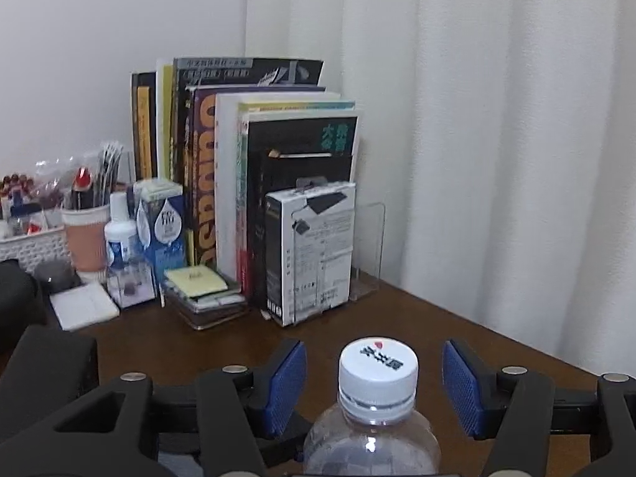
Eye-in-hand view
The width of the white cap near 376,379 is 27 mm.
The estimated depth of the white box from the camera is 478 mm.
The white cap near 376,379 lies at roughly 151 mm from the camera.
The distance of the white box near 307,221 from the white cap near 376,379 is about 340 mm.
